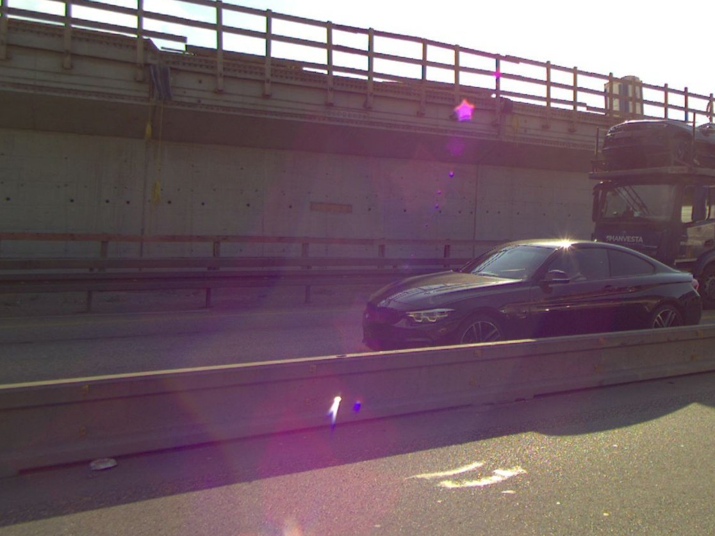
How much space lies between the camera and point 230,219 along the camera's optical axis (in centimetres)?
1624

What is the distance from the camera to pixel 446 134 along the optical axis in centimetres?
1763

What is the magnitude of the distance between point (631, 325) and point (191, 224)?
1175cm

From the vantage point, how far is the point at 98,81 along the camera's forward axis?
1376 centimetres

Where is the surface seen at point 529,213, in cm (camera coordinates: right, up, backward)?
(567, 171, -2025)

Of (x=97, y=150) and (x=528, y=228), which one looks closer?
(x=97, y=150)

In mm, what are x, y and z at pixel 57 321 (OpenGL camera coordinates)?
(-4392, -744, -9854)

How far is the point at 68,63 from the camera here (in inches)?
533

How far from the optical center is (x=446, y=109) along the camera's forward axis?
1740 centimetres

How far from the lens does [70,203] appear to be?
14.7 m

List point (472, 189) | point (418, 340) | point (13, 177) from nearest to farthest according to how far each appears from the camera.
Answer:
point (418, 340)
point (13, 177)
point (472, 189)

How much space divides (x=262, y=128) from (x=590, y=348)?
11553 mm

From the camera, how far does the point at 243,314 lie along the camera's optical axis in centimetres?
1076

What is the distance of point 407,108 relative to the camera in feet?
55.5

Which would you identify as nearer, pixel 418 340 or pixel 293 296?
pixel 418 340

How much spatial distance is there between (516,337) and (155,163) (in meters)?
11.9

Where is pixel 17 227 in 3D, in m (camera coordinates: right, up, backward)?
(-7.25, 0.85, -14.34)

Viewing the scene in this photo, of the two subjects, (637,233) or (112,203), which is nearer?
(637,233)

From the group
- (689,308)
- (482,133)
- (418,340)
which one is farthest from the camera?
(482,133)

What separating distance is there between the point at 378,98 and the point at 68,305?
888cm

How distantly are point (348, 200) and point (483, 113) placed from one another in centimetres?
467

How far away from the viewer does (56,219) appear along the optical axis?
14619 mm

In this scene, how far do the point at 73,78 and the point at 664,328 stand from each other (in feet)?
40.5
